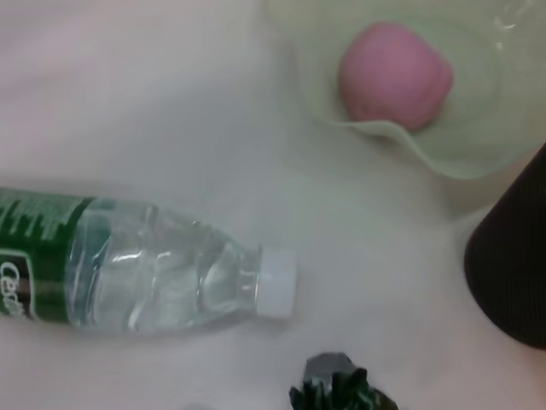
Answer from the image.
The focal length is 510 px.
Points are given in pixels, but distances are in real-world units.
The vector from pixel (x=502, y=139) to pixel (x=14, y=153) has a length of 28.9 centimeters.
The segment joining pixel (x=429, y=218) and pixel (x=210, y=149) has a length of 13.4 centimeters.
Pixel (x=67, y=263) and pixel (x=329, y=243) sit about 13.3 centimeters from each other.
